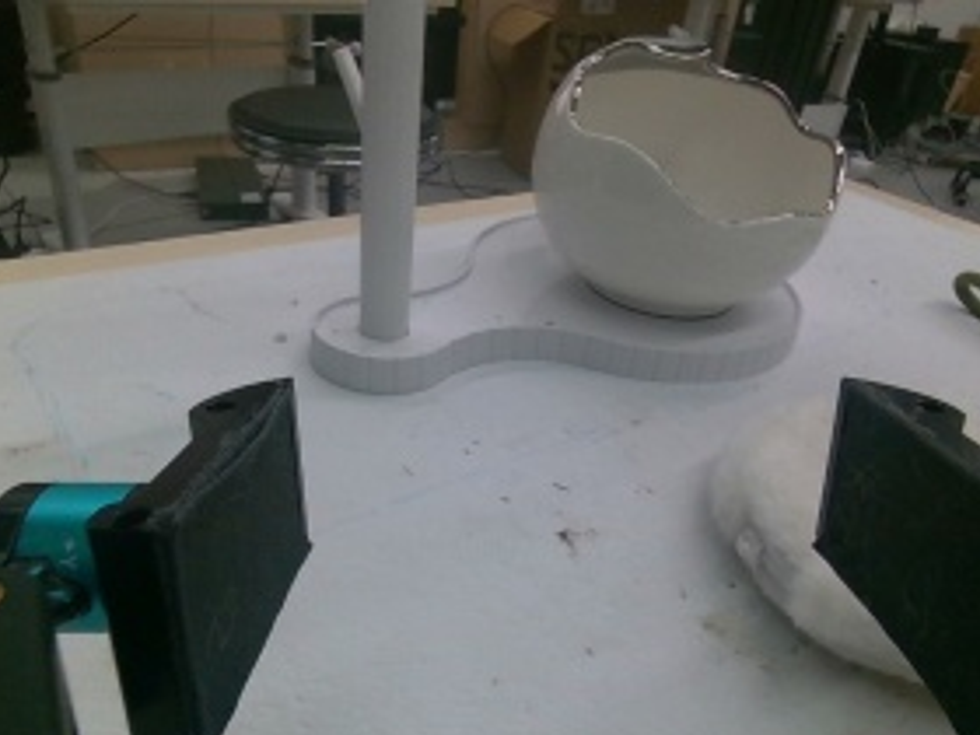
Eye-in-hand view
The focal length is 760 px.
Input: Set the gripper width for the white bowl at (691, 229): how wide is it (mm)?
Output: about 124 mm
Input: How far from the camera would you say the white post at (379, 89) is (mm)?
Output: about 257 mm
